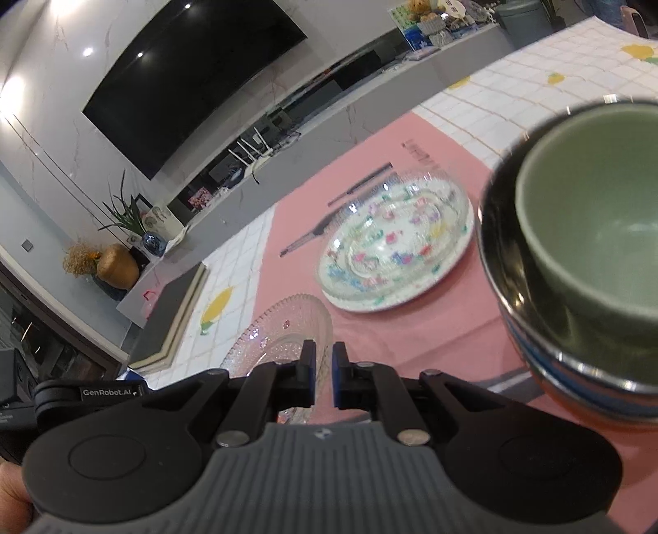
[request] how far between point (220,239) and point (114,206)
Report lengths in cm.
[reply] 91.1 cm
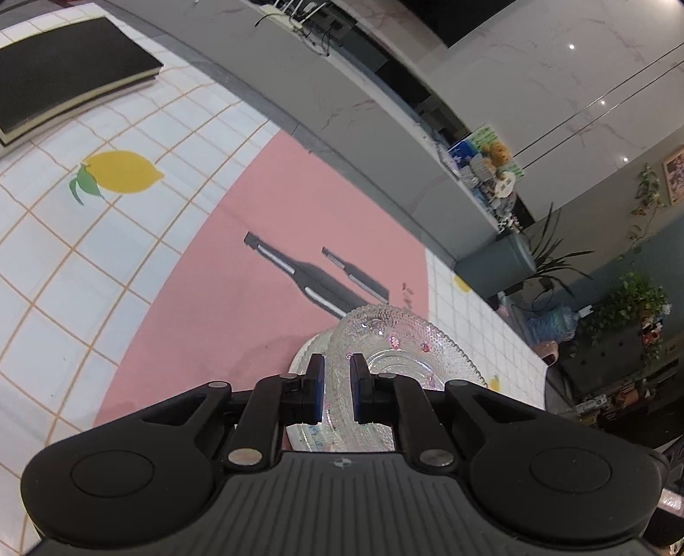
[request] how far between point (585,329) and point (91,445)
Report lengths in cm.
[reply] 304.4 cm
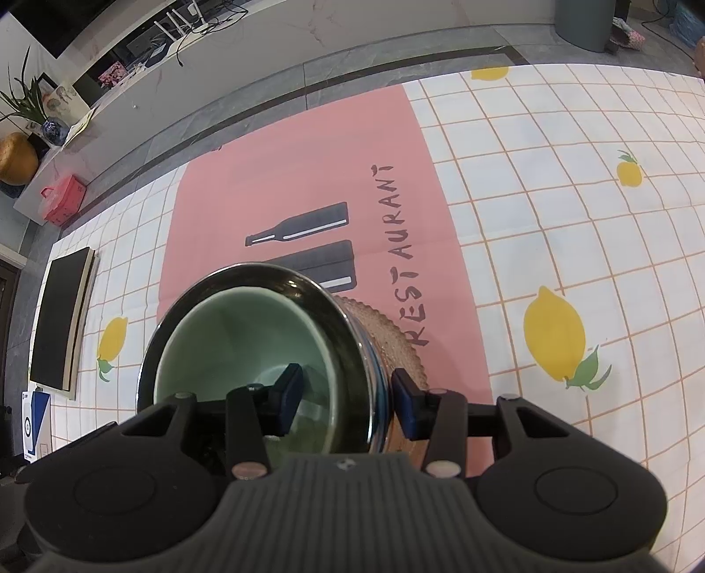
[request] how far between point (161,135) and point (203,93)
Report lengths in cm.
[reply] 30.5 cm
